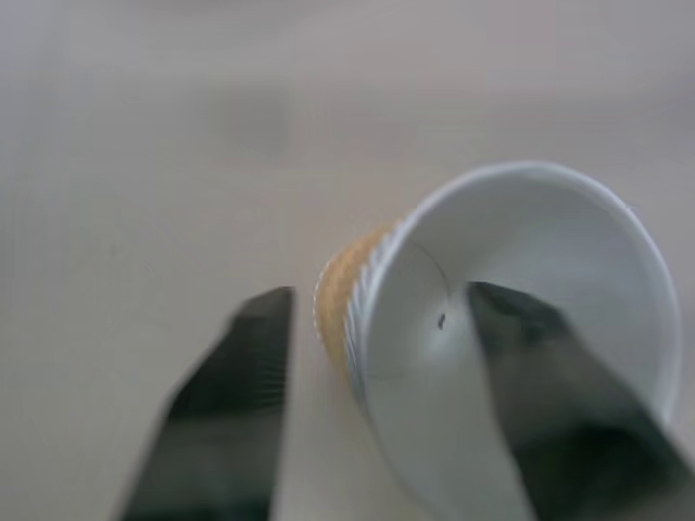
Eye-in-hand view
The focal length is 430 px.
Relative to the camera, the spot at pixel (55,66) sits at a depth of 0.149 metres.
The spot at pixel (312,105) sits 0.172 metres from the camera.
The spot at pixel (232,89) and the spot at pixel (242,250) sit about 0.062 metres from each other.
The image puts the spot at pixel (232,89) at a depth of 0.163 metres.
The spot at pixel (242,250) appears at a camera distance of 0.167 metres.
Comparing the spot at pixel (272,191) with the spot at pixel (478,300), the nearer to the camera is the spot at pixel (478,300).
